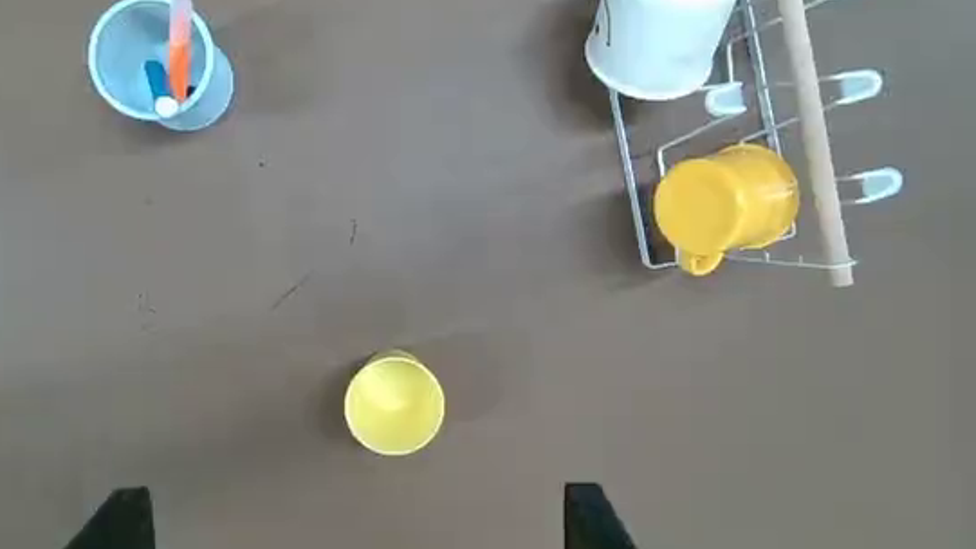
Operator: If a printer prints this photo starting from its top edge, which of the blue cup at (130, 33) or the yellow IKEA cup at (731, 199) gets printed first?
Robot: the blue cup
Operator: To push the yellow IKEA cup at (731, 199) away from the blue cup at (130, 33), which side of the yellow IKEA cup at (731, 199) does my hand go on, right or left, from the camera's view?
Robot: left
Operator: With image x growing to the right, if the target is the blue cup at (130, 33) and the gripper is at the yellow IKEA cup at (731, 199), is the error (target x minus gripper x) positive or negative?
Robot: negative
